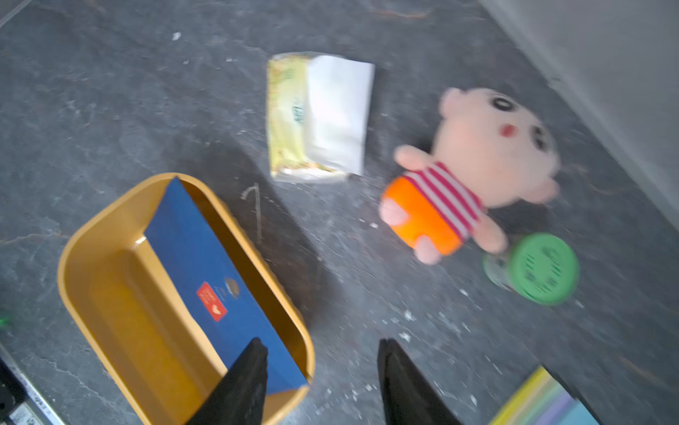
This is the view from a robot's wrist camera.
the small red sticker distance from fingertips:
20.0 cm.
